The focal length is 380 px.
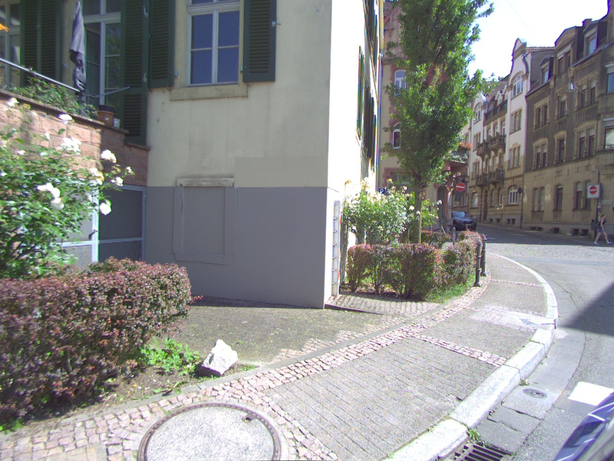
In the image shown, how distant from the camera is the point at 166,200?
6101 mm

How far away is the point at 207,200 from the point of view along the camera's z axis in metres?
5.94

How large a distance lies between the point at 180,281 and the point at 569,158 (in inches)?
1265

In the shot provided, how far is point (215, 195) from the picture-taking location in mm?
5924

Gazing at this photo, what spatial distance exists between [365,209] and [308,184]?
6.09ft

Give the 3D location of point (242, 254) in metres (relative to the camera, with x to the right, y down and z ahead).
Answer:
(-1.00, 0.35, 5.81)

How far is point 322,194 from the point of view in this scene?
5.55 metres

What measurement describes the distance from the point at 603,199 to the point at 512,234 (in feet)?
18.2

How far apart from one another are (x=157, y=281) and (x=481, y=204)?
45.5 meters

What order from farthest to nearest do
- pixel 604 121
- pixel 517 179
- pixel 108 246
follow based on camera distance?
pixel 517 179
pixel 604 121
pixel 108 246

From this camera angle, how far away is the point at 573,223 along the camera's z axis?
28.3 m

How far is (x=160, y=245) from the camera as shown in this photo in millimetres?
6138

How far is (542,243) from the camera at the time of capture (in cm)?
2089

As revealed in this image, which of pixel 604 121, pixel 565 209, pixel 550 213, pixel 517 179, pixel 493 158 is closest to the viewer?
pixel 604 121

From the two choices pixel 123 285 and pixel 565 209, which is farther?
pixel 565 209

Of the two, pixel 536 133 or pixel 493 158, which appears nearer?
pixel 536 133

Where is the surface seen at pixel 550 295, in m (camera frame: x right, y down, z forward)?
(4.52, 1.15, 7.25)

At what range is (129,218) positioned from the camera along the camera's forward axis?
20.2 feet

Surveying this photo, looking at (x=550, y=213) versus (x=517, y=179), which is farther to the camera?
(x=517, y=179)

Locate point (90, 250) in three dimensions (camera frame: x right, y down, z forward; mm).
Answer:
(-2916, 254, 5016)

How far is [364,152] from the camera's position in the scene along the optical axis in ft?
34.8

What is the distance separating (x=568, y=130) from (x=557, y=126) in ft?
5.07

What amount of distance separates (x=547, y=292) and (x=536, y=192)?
30.6 meters
